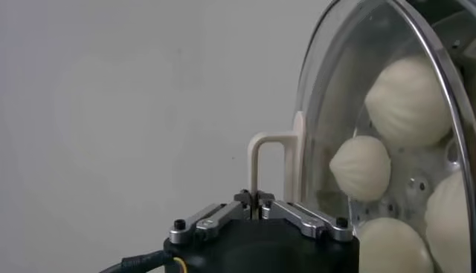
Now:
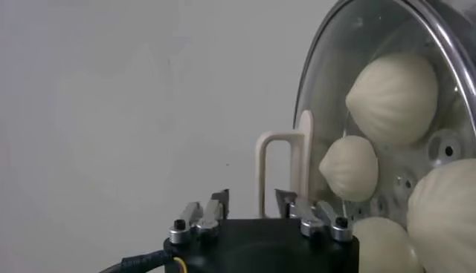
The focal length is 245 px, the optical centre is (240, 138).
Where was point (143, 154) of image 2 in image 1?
[147, 144]
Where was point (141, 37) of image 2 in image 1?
[153, 26]
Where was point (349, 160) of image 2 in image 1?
[361, 160]
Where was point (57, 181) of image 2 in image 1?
[60, 166]
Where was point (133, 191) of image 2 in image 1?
[135, 180]
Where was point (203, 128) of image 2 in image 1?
[210, 121]
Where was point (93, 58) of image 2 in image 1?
[103, 44]
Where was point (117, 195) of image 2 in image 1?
[119, 183]
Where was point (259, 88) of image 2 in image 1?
[268, 85]
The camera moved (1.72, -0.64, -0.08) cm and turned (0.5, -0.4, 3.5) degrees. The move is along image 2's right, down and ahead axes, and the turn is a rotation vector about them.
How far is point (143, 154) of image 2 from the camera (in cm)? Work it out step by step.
Match in image 1: (147, 144)
Lens distortion: small
Corrected for the turn = (147, 144) rotated by (-0.5, 0.4, -3.5) degrees = (150, 152)
Parallax in x = 150 − 143 = 7 px, too small to triangulate
Estimated depth ≈ 55.7 cm
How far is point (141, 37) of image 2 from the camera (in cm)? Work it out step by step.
Match in image 1: (153, 26)
Lens distortion: small
Corrected for the turn = (153, 26) rotated by (-0.5, 0.4, -3.5) degrees = (149, 34)
Parallax in x = 149 − 141 = 8 px, too small to triangulate
Estimated depth ≈ 53.1 cm
